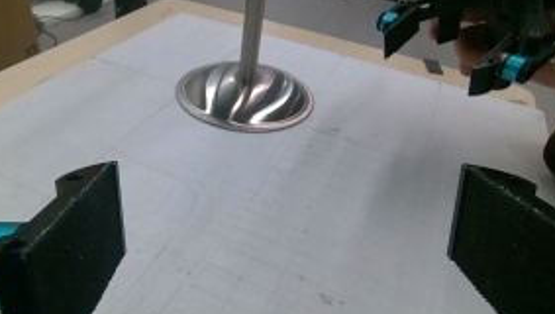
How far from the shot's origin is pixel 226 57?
1.733ft

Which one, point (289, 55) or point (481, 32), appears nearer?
point (481, 32)

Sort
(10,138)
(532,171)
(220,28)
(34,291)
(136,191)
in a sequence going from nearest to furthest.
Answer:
(34,291)
(136,191)
(10,138)
(532,171)
(220,28)

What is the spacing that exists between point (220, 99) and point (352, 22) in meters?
2.256

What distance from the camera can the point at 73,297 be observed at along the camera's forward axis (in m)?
0.074

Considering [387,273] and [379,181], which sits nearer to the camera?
[387,273]

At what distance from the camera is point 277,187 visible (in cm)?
35.0

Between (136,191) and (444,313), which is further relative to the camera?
(136,191)

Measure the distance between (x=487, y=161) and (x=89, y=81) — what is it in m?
0.411

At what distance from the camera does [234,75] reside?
1.525 ft

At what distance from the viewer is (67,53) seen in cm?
51.2

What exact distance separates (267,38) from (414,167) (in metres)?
0.295

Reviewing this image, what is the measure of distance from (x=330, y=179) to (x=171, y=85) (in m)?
0.206

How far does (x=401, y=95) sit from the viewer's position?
0.514 meters

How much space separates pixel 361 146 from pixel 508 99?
267 millimetres

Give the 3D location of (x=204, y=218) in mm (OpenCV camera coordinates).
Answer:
(-54, 45, 309)

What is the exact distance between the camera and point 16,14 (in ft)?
5.110

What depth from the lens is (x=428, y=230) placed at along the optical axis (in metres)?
0.337

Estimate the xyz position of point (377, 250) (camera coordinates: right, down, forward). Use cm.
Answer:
(7.1, 6.7, 31.0)

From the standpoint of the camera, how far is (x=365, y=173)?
383mm

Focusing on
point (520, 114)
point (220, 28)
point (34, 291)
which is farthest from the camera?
point (220, 28)

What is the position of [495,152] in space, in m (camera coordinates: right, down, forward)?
(0.218, -0.005, 0.444)

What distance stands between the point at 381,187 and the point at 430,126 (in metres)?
0.135
